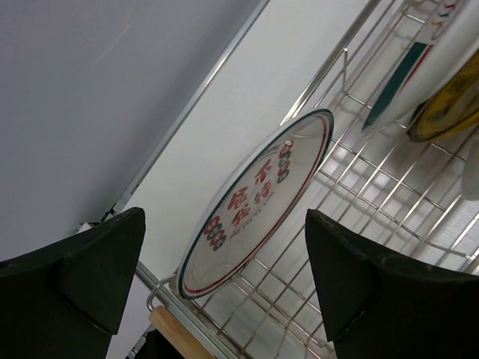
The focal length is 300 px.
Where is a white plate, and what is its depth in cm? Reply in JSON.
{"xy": [263, 190], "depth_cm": 28.8}
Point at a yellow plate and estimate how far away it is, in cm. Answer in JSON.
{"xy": [461, 97], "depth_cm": 27.9}
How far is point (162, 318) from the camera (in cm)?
22.6
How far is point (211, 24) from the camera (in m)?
0.418
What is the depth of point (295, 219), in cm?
36.4
